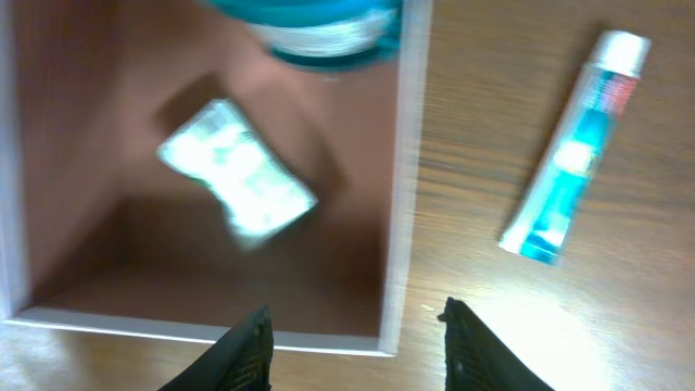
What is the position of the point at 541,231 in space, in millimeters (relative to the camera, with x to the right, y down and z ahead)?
(130, 25, 231)

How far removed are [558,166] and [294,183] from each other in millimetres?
166

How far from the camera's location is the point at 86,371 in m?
0.28

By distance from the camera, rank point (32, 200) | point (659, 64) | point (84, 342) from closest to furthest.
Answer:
point (32, 200) → point (659, 64) → point (84, 342)

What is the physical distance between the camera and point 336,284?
0.25m

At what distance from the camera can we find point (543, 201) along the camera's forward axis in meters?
0.23

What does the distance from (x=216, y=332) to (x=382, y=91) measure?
17.4 centimetres

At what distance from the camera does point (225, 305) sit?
202mm

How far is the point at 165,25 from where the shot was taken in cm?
23.6

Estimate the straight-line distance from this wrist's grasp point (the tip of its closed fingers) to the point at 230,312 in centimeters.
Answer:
12.2

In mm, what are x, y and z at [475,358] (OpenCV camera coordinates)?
(26, 33, 70)

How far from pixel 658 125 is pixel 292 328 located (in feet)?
0.86

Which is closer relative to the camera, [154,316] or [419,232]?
[154,316]

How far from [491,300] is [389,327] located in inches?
4.74

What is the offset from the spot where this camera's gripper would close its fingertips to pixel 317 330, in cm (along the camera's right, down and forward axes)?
(-1.3, 3.4, 8.2)

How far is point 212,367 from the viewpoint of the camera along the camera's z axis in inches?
2.44

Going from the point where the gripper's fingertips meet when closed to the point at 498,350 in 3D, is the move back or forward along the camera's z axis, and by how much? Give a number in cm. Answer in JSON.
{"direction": "back", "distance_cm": 2.7}

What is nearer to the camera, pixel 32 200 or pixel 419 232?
pixel 32 200

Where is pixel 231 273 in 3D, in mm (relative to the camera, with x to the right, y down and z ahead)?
(-82, 57, 256)

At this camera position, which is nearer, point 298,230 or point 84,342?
point 298,230

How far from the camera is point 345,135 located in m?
0.24

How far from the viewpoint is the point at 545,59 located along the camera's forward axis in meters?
0.23

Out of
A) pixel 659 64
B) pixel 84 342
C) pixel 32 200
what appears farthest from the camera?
pixel 84 342

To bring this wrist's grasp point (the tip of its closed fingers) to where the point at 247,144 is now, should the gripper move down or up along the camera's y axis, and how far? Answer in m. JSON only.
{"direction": "up", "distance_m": 0.065}

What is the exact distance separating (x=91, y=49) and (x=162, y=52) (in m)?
0.04

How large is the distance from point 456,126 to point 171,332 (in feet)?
0.68

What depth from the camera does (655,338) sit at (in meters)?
0.25
